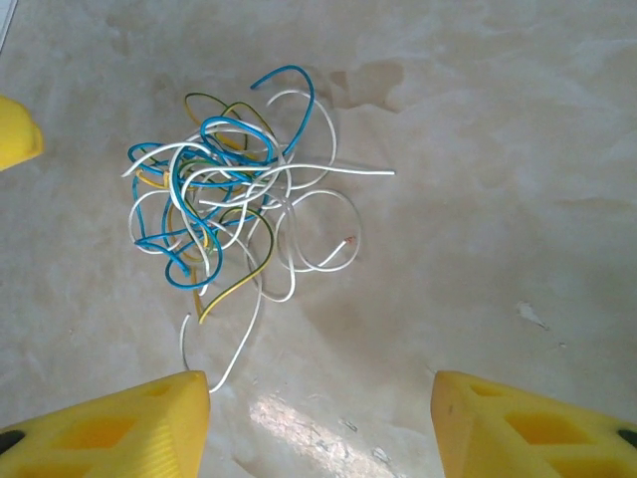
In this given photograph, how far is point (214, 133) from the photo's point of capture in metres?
0.227

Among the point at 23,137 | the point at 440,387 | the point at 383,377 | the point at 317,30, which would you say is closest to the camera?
the point at 440,387

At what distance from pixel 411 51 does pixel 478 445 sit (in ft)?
0.573

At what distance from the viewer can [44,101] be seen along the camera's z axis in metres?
0.320

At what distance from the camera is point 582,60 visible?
0.154m

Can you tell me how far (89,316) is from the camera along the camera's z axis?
24.6 cm

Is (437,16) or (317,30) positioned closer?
(437,16)

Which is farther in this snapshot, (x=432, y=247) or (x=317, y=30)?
(x=317, y=30)

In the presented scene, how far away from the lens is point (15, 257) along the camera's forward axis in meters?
0.294

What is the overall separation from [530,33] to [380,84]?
66 mm

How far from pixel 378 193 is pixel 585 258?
0.277ft

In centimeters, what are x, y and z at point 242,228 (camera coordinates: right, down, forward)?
(-4.1, -0.8, 20.8)

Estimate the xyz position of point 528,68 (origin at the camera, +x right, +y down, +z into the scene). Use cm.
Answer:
(8.8, -7.3, 16.3)

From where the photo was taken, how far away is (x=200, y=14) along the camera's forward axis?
0.257m

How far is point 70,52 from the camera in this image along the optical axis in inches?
12.50

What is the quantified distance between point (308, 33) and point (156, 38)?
12.5cm

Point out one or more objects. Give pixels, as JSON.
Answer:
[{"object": "cables", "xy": [219, 209]}]

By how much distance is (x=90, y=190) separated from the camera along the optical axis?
0.271m
